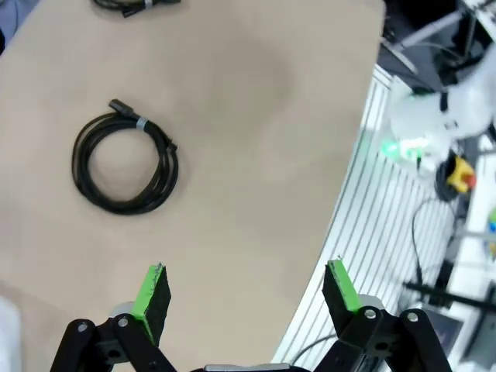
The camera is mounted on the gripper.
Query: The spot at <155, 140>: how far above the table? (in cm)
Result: Roughly 1.5 cm.
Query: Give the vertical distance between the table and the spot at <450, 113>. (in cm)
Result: Roughly 4.8 cm.
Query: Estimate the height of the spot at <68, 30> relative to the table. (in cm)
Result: Roughly 0.0 cm.
